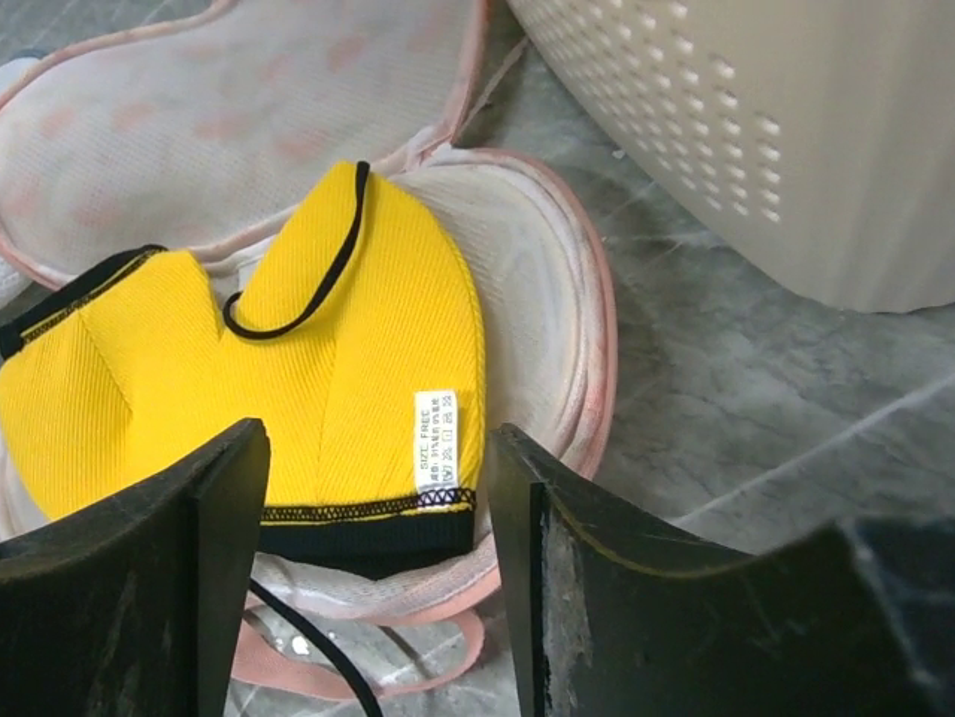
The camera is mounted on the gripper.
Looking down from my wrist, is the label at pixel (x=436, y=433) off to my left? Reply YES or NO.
NO
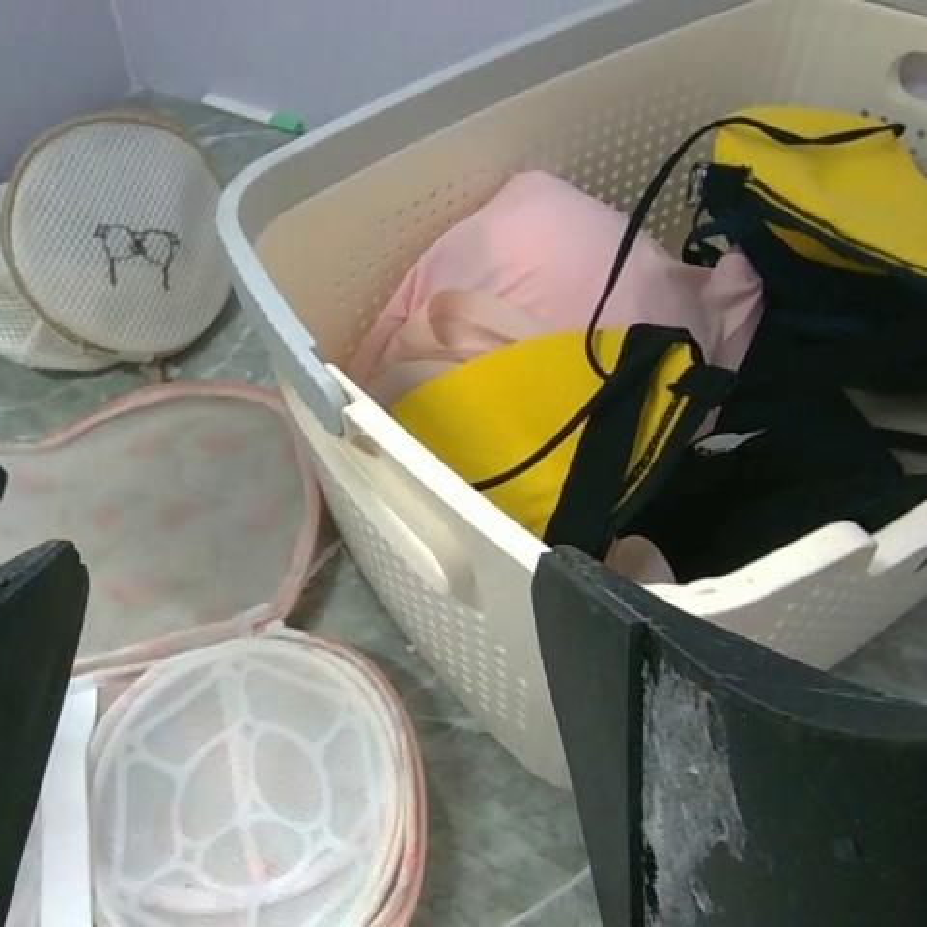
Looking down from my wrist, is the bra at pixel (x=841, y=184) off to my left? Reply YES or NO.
NO
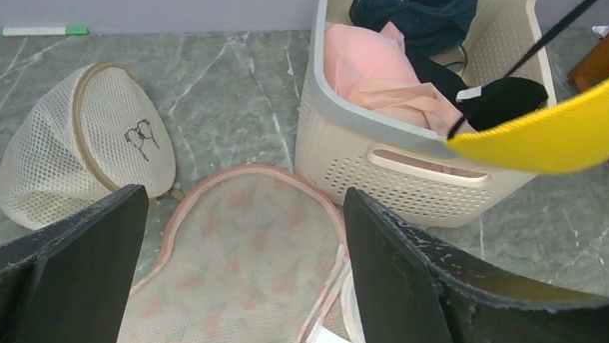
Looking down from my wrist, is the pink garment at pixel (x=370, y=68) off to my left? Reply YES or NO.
NO
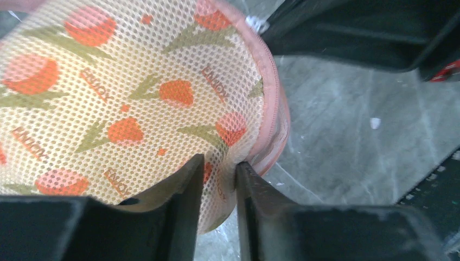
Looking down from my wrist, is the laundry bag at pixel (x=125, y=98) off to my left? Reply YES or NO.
YES
